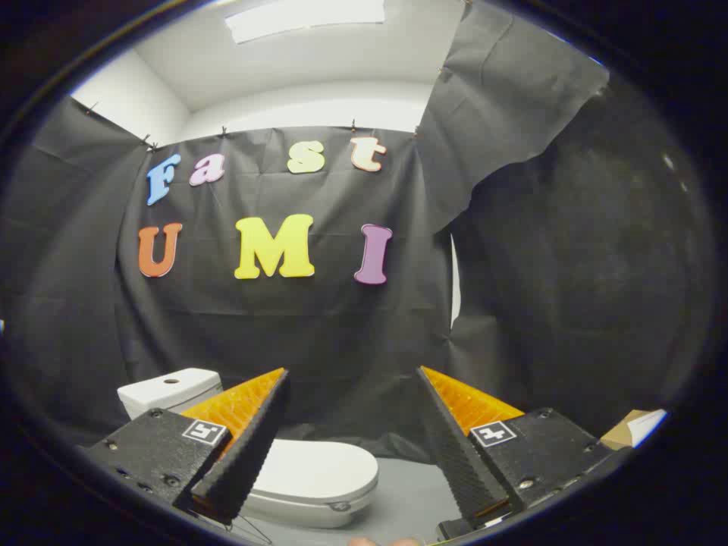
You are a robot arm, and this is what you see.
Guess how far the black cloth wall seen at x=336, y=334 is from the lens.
113.3cm
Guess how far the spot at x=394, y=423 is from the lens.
107.1cm
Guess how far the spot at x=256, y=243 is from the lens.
109.7cm
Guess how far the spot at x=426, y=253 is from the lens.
112.7cm
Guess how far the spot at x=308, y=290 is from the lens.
112.4cm
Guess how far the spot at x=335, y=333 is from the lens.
113.3cm
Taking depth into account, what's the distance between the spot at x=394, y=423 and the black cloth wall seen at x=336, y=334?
67.1cm
